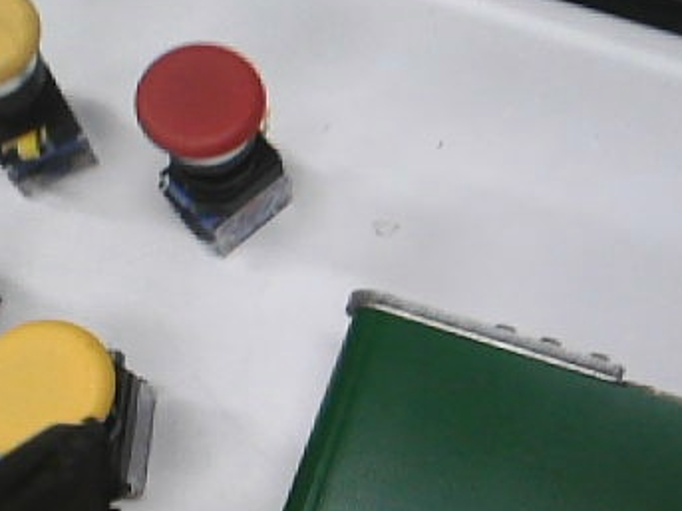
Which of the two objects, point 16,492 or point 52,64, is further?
point 52,64

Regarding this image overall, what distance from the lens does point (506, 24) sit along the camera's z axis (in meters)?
0.39

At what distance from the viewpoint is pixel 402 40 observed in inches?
15.35

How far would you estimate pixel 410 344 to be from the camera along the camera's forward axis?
27.1 centimetres

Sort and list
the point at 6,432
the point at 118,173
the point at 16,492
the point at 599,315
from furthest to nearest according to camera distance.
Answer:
the point at 118,173
the point at 599,315
the point at 6,432
the point at 16,492

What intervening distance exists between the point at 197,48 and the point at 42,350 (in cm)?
10.0

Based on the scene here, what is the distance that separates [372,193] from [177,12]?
0.359 feet

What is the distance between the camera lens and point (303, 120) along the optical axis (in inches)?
14.85

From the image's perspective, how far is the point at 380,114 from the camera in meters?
0.38

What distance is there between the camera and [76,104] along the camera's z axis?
1.251 ft

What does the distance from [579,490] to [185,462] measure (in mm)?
136

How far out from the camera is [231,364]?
34.1 cm

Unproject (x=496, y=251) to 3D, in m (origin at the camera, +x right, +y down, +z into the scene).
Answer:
(0.057, -0.001, 0.355)

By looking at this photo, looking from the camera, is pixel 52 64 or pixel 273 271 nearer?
pixel 273 271

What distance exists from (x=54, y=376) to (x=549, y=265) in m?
0.18

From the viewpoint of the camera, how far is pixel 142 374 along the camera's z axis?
34.1cm

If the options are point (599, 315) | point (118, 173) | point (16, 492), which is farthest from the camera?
point (118, 173)

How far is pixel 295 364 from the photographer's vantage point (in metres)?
0.34

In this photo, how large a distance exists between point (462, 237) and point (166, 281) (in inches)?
4.22

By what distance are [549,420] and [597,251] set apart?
109 mm

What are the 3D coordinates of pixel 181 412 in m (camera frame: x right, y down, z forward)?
(-0.053, 0.053, 0.336)

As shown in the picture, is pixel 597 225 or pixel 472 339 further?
pixel 597 225

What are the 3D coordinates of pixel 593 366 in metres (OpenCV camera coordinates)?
(0.070, 0.031, 0.266)
